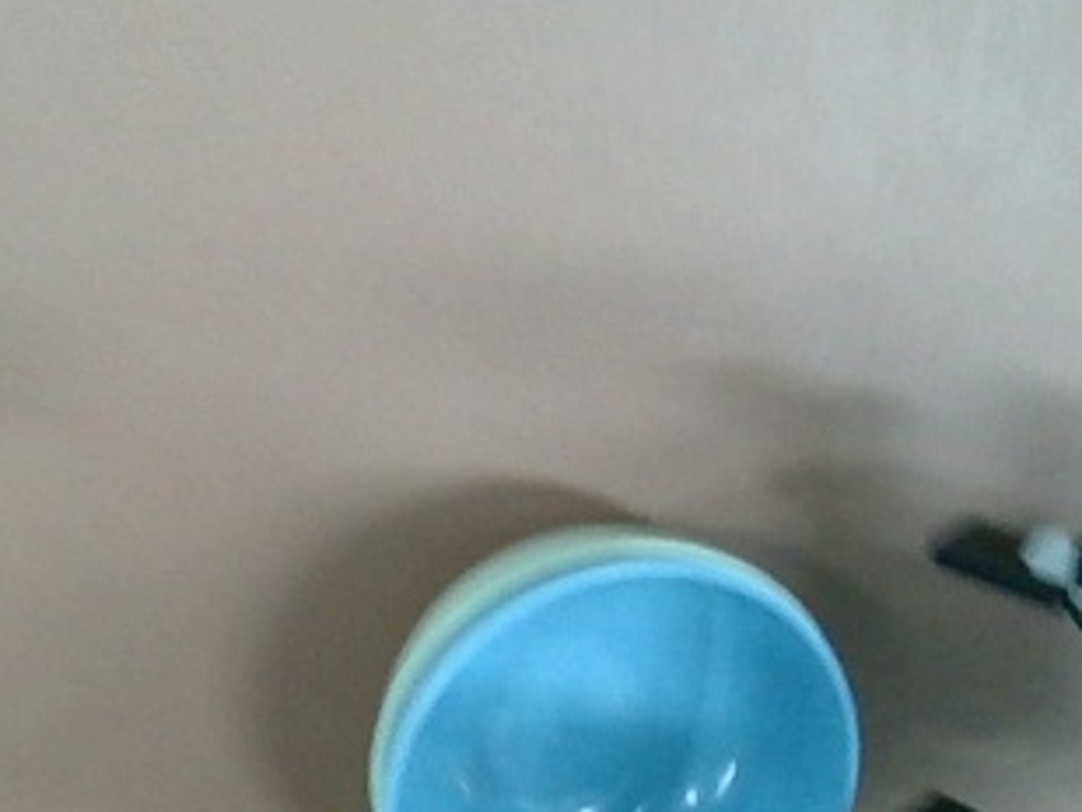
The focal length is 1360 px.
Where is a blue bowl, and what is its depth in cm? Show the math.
Position in the image: (621, 722)
Edges: (372, 773), (856, 773)
Apparent size = 856 - 372 = 484 px
Physical size: about 13.3 cm
Depth = focal length * physical size / apparent size = 1360 * 13.3 / 484 = 37.4 cm
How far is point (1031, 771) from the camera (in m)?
0.462
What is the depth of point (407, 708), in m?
0.346
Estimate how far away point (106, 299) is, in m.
0.367
